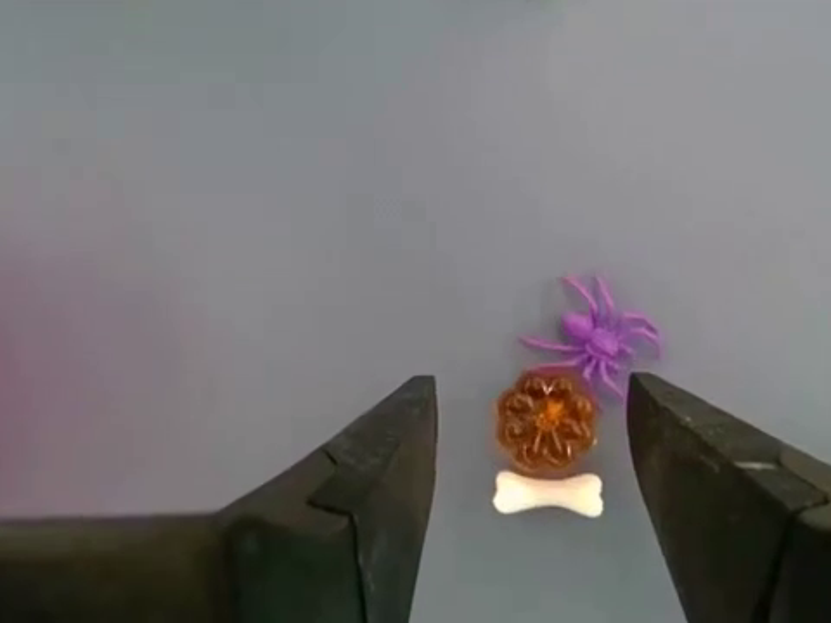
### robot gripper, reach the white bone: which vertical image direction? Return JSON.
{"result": "down"}

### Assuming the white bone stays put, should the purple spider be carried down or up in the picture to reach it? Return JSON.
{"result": "down"}

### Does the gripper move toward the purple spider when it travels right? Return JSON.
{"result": true}

